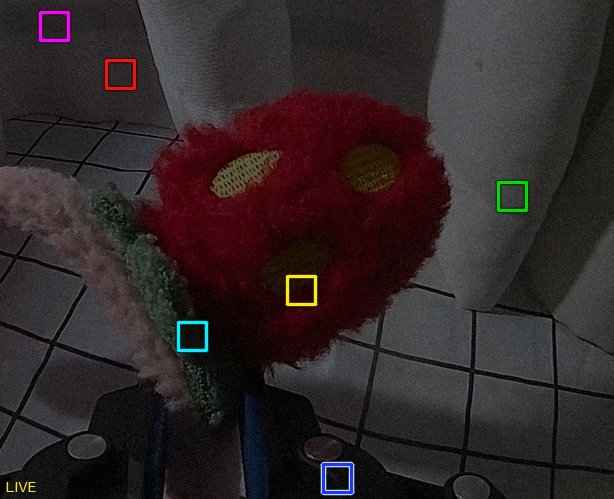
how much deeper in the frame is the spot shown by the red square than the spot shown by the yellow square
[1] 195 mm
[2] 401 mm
[1] 195 mm

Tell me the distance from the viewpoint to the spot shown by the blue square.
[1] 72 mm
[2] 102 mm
[1] 72 mm

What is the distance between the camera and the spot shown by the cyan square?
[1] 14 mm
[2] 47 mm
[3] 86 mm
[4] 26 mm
[3] 86 mm

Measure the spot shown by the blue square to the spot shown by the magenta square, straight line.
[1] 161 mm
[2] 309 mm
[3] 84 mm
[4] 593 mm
[2] 309 mm

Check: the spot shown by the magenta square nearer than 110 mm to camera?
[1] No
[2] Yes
[1] No

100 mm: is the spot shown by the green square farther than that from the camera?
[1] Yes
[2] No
[1] Yes

